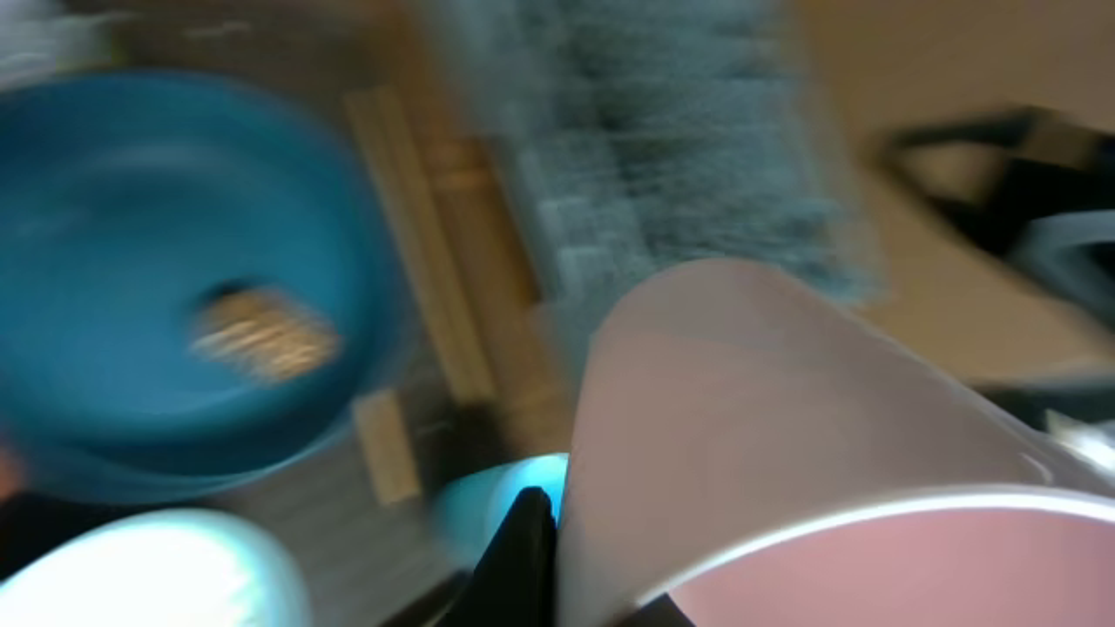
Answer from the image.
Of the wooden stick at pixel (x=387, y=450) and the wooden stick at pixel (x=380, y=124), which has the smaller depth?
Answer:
It's the wooden stick at pixel (x=387, y=450).
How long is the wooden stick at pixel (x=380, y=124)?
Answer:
24.3 centimetres.
